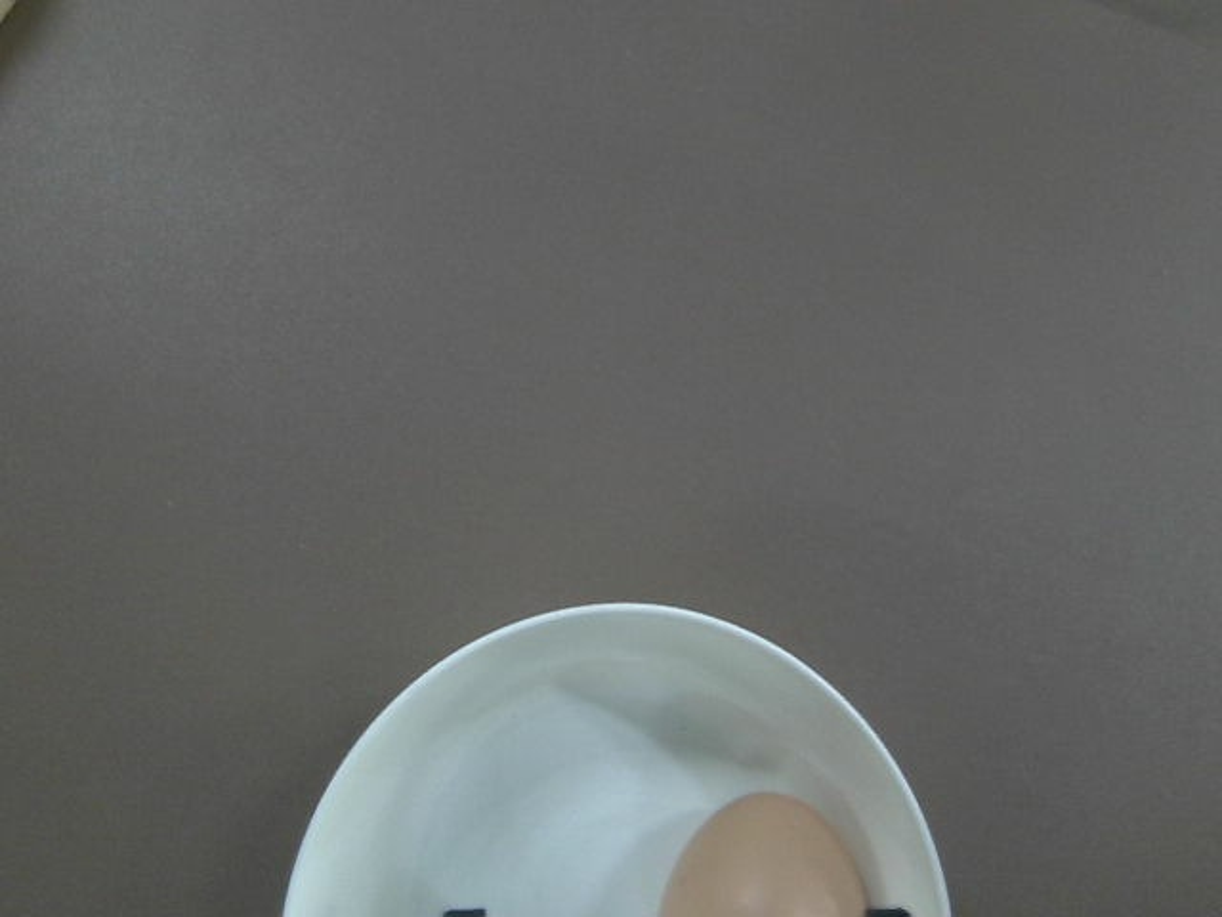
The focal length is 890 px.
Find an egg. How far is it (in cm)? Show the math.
Position in the image: (766, 858)
Opposite edges: (682, 854), (848, 854)
Size in pixels = 848 − 682 = 166 px
Physical size ≈ 3.3 cm
Distance from the camera = focal length × physical size / size in pixels = 890 × 3.3 / 166 = 17.7 cm
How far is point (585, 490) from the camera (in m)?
0.225
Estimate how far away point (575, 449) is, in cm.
22.7
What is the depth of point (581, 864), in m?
0.195
